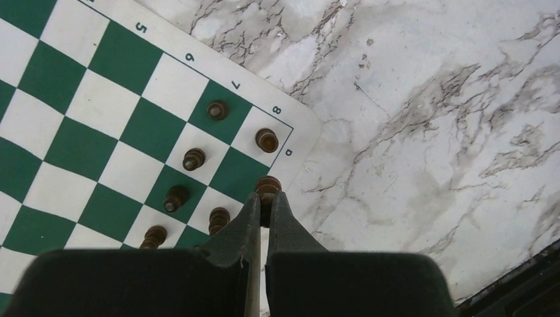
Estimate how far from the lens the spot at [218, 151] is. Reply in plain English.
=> Around 22.5 cm.
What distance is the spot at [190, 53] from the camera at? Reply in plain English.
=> Close to 20.8 cm.
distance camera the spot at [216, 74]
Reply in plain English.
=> Approximately 21.3 cm.
